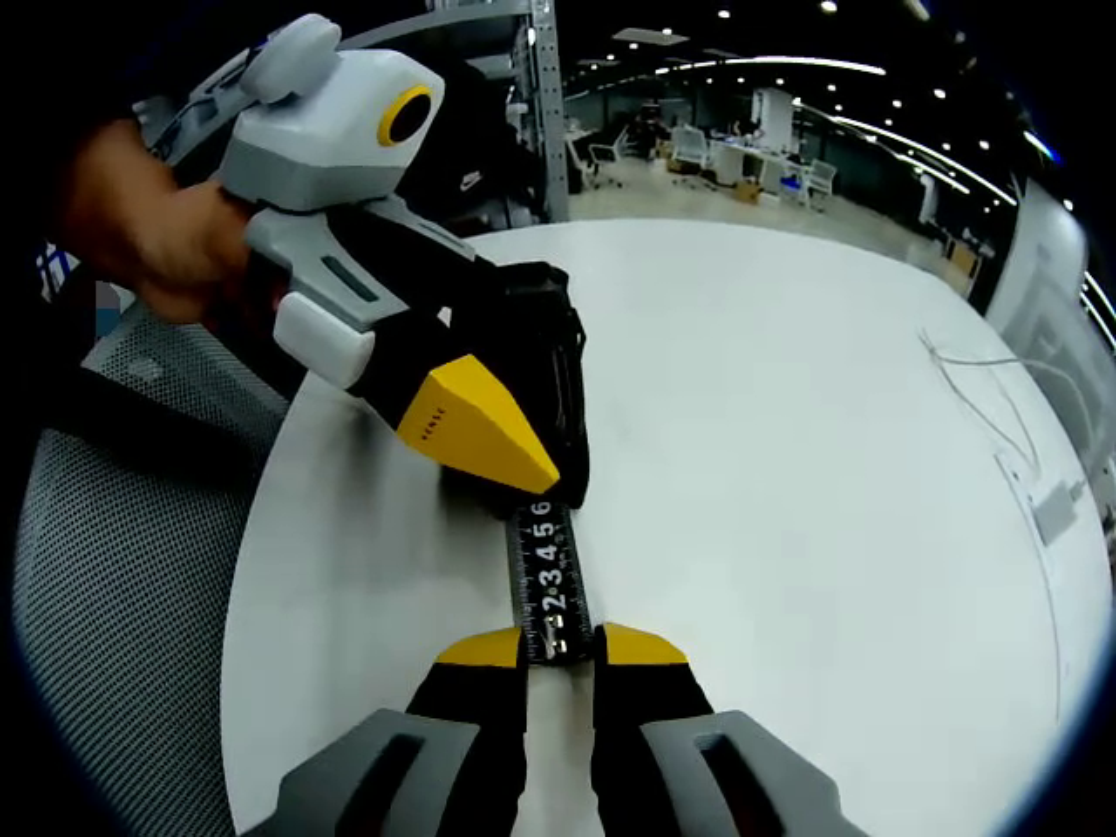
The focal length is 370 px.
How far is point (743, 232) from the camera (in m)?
0.356
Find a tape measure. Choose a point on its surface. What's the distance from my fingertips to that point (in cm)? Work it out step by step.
Where the fingertips would meet: at (573, 613), depth ≈ 12.5 cm
Tape measure: at (548, 588), depth ≈ 12.3 cm
Ahead = object depth - fingertip depth = 12.3 - 12.5 = -0.2 cm
Right of the fingertips ≈ -0.9 cm
Down from the fingertips ≈ -1.1 cm
Distance = sqrt(ahead^2 + right^2 + down^2) = sqrt((-0.2)^2 + (-0.9)^2 + (-1.1)^2) = 1.4 cm
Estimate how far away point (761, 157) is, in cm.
273.6
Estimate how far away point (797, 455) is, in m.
0.161
